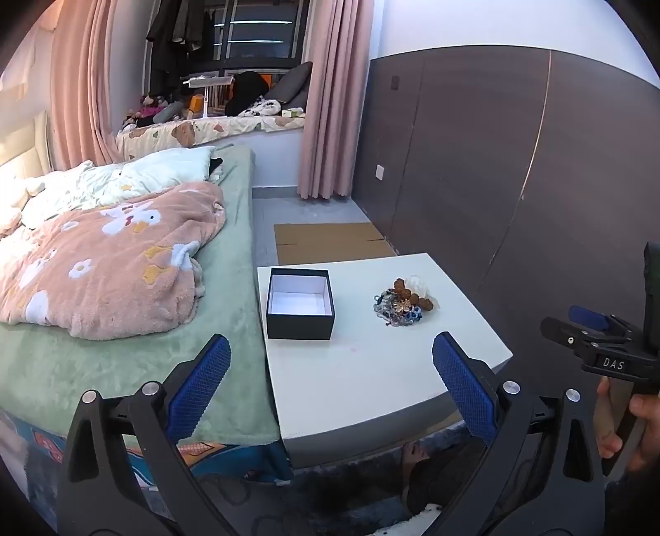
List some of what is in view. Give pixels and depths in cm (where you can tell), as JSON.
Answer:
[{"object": "white table", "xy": [371, 379], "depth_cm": 35.7}, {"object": "pink blanket", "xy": [103, 256]}, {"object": "bed", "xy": [124, 363], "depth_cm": 29.7}, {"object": "open black box", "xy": [300, 326], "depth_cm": 38.6}, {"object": "jewelry", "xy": [402, 305], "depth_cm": 46.8}]

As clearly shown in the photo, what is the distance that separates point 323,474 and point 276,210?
1668mm

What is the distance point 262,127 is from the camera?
161.1 cm

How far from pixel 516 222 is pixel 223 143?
1.85m

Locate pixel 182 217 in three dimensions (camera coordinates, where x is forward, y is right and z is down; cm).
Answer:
(57.6, -38.5, -12.2)

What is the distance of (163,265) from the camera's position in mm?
404

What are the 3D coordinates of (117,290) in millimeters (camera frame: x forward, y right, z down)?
(326, -372, 45)

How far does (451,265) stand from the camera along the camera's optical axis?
1.04 m

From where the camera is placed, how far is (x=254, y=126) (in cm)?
159.4

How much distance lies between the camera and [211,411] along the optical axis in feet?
0.92

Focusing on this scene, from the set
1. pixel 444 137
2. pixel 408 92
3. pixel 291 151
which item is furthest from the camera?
pixel 291 151

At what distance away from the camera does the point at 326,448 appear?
0.37 metres

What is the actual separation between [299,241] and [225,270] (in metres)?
0.98

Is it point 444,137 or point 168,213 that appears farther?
point 444,137

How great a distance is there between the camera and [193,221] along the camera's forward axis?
60.5 cm

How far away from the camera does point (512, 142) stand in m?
0.64

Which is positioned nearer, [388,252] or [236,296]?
[236,296]

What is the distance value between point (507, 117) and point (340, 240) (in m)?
1.15
